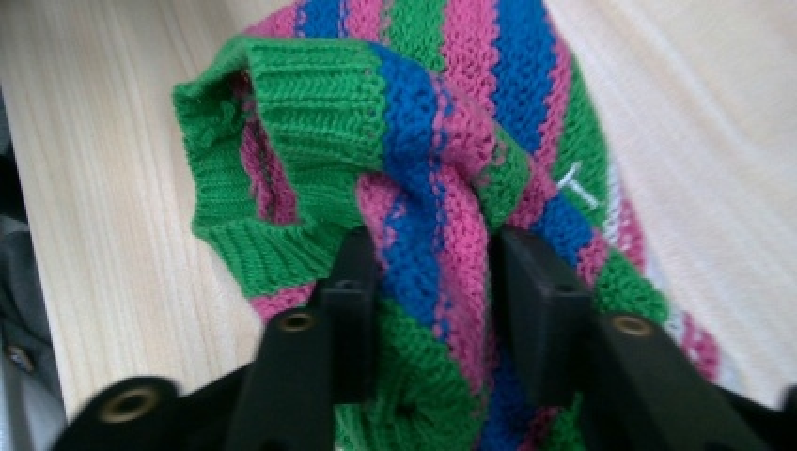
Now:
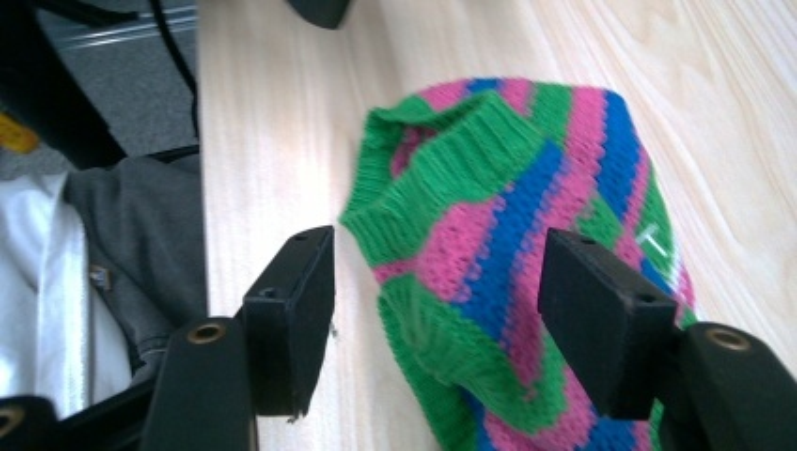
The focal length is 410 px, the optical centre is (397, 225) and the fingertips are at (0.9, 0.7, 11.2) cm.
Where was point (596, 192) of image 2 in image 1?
[496, 122]
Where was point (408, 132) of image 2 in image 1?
[247, 105]
